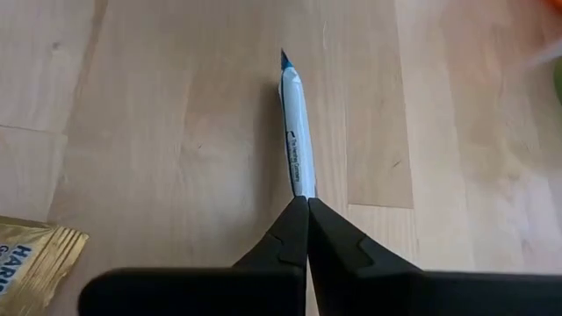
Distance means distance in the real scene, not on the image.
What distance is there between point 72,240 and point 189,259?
0.047 metres

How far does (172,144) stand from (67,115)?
0.151 ft

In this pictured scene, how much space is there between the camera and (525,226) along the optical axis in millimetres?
207

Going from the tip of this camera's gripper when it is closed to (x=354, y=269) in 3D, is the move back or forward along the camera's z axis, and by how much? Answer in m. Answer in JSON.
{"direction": "back", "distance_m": 0.050}

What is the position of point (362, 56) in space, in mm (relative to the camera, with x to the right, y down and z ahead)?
(54, -71, 197)

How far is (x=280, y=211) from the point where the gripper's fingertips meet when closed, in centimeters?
4.1

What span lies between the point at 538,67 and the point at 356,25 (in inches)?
8.17

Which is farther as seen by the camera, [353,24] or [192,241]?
[353,24]

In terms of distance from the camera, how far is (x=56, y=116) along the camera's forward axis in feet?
0.407

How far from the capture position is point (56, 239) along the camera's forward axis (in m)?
0.112

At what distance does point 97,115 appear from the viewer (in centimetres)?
13.0

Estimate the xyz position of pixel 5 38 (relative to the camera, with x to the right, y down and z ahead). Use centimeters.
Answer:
(-12.4, -5.4, 12.6)

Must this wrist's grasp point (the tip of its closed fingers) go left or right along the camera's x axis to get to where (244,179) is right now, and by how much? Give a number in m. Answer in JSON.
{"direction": "left", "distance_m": 0.031}

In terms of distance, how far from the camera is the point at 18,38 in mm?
127

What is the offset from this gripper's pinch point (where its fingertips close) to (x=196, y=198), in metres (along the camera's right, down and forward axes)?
(-0.052, 0.000, 0.026)

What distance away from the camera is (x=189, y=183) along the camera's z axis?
13.6 centimetres

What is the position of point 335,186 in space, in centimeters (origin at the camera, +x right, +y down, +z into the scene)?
(3.0, 1.5, 16.2)

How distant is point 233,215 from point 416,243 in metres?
0.112

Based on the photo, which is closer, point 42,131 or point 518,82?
point 42,131

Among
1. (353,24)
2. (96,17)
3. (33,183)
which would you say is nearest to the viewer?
(33,183)

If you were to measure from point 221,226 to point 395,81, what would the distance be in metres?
0.155

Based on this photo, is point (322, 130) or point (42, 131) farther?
point (322, 130)

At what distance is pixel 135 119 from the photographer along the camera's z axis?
13.5 centimetres

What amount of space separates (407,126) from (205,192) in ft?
0.461

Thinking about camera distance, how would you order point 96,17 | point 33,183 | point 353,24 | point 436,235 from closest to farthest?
point 33,183
point 96,17
point 436,235
point 353,24

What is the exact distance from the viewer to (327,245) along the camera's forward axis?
0.076m

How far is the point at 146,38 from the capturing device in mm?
148
